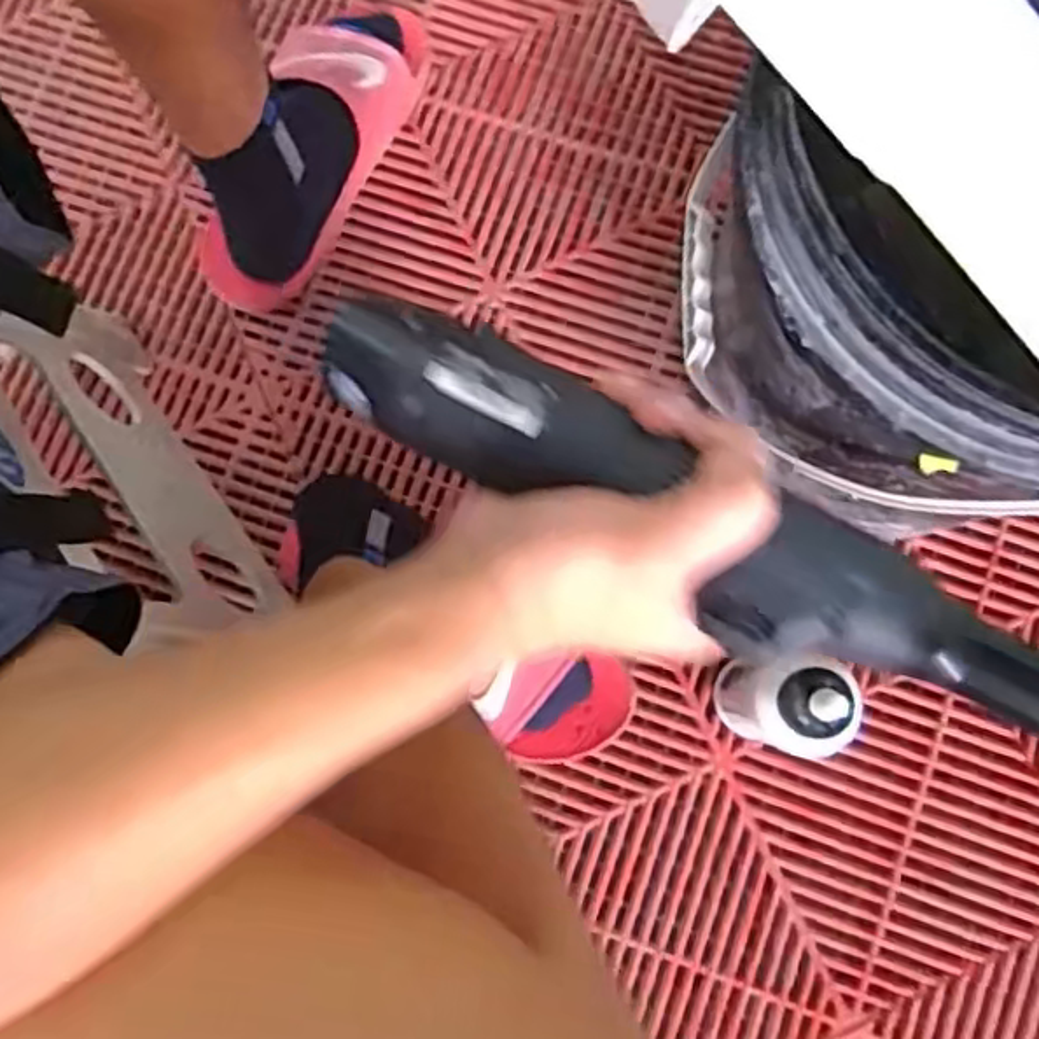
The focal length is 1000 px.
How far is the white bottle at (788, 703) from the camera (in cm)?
63.7
